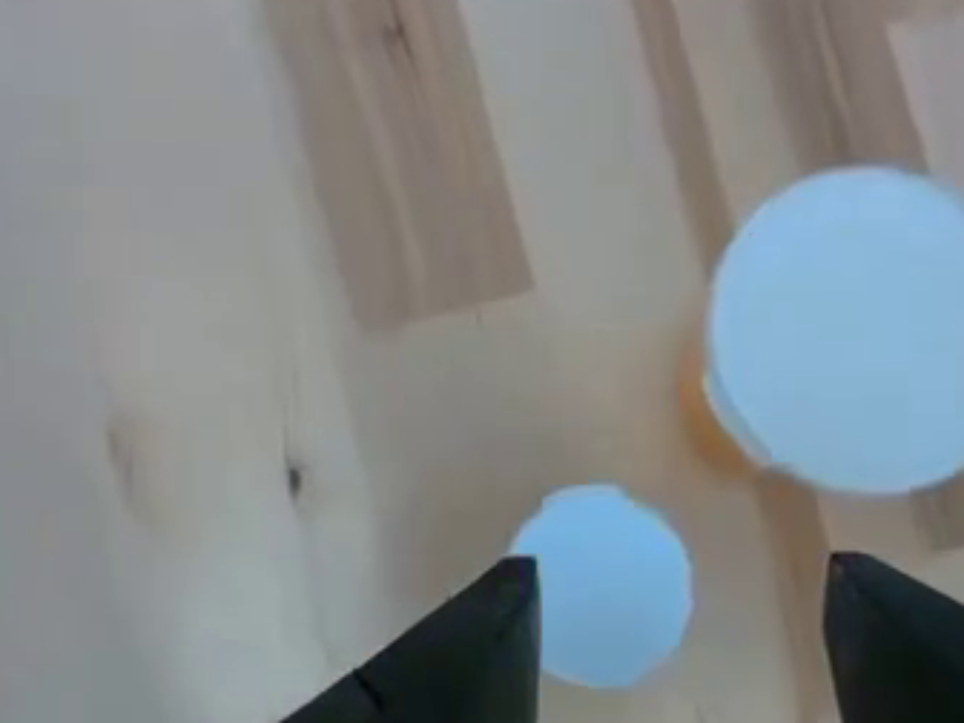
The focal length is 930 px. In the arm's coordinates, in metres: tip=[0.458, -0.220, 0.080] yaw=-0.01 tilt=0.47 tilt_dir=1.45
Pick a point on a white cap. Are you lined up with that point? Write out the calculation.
White cap: pixel (865, 383)
Spot straight below the gripper: (664, 592)
Offset right in the picture: about 0.027 m
Offset up in the picture: about 0.028 m
Picture right, in the arm's axes = (cos(yaw), sin(yaw)) = (cos(-0.01), sin(-0.01)) = (1.000, -0.010)
Picture up, in the arm's axes = (-sin(yaw), cos(yaw)) = (0.010, 1.000)
Move = offset right * picture right + offset up * picture up = 0.027 * (1.000, -0.010) + 0.028 * (0.010, 1.000) = (0.027, 0.028) m
Target = tip + move = (0.458, -0.220) + (0.027, 0.028) = (0.485, -0.192) m
Length of the move = sqrt(0.027^2 + 0.028^2) = 0.039 m
Lined up (within 0.02 m)? 0.039 >= 0.02, so no
